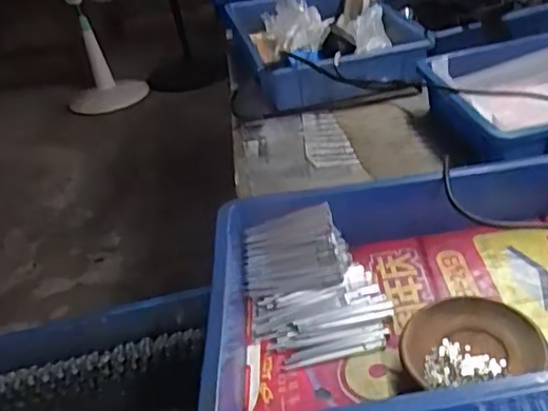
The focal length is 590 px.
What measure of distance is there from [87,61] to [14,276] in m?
1.086

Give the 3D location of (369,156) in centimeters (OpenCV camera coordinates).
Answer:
(13.3, -6.8, 81.2)

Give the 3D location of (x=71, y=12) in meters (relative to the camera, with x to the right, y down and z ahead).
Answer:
(-0.734, -0.711, 2.290)

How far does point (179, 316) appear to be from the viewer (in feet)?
2.506

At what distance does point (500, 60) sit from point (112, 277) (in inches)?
47.95

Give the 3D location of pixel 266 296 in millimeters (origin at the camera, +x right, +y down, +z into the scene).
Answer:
(-6, 86, 565)

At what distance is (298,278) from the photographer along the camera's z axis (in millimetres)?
563

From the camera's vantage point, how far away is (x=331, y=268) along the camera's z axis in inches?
22.09

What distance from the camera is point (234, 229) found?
0.603 meters

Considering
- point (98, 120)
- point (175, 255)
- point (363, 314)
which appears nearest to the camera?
point (363, 314)

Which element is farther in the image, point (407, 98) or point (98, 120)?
point (98, 120)

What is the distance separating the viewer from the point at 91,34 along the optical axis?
2382 mm

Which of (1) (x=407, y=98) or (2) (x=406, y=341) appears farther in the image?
(1) (x=407, y=98)

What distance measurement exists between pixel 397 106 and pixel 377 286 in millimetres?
411

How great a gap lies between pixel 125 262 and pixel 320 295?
1241 millimetres

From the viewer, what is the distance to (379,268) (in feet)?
1.940

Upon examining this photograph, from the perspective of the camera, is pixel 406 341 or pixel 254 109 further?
pixel 254 109

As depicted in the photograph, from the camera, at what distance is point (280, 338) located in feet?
1.742

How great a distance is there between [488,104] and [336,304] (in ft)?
1.190

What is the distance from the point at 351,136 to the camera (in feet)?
2.750

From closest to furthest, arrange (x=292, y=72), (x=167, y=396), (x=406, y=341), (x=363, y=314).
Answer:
(x=406, y=341) < (x=363, y=314) < (x=167, y=396) < (x=292, y=72)

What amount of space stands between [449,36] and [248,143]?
1.247 feet

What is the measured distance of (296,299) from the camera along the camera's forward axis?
21.82 inches
